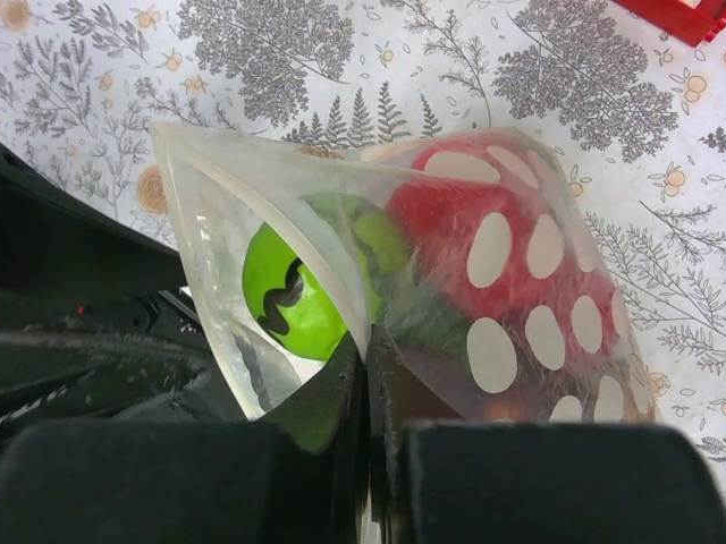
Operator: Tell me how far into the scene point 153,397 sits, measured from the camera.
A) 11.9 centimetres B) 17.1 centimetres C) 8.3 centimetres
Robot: B)
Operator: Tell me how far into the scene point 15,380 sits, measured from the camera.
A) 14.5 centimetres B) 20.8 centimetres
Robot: A)
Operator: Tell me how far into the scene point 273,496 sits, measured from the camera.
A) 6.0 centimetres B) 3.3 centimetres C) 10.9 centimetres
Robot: B)
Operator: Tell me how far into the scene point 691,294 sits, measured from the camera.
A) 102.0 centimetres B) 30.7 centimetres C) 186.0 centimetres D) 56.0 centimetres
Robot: B)
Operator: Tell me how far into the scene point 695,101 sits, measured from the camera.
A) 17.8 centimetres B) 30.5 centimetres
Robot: B)
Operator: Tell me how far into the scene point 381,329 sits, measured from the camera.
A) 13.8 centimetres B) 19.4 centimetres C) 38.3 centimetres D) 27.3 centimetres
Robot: A)
